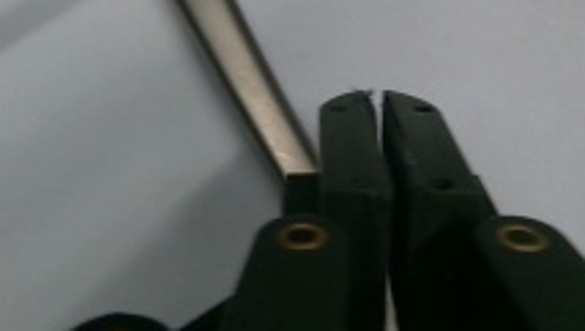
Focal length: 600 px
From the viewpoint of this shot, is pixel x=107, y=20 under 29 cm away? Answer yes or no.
yes

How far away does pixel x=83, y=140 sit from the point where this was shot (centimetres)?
Seen from the camera, pixel x=83, y=140 lies at a depth of 12.9 cm.

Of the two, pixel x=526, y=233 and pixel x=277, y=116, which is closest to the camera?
In this photo, of pixel x=526, y=233 and pixel x=277, y=116, the one closer to the camera is pixel x=526, y=233.

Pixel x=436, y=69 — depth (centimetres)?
From the viewpoint of this photo, pixel x=436, y=69 is 13.9 cm away.

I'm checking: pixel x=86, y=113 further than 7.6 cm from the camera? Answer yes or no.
yes

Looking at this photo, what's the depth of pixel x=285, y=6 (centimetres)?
Along the camera's viewing axis, pixel x=285, y=6 is 14.3 cm out.

